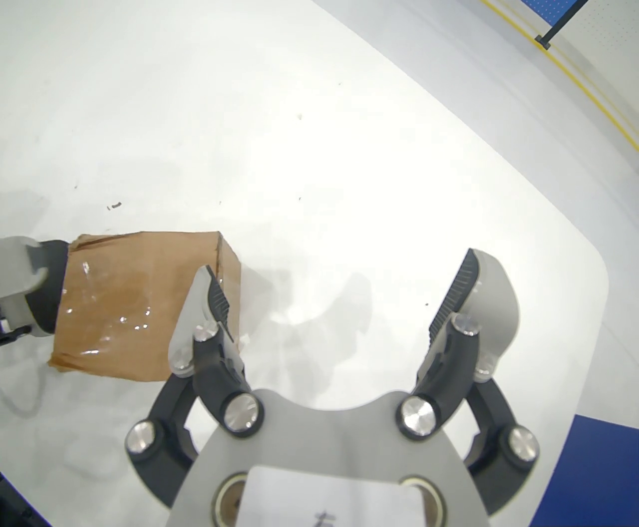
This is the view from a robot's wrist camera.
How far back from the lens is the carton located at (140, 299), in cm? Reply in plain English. The range from the camera to the carton located at (140, 299) is 11.4cm.
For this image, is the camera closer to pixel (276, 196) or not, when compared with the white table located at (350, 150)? Yes.
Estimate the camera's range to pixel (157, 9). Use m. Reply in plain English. The distance from the camera to pixel (157, 9) is 0.275m.
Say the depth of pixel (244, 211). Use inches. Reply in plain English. In this image, the depth of pixel (244, 211) is roughly 9.2in.
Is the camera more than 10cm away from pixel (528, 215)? Yes.
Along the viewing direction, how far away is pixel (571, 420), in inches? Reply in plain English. Along the camera's viewing axis, pixel (571, 420) is 10.2in out.
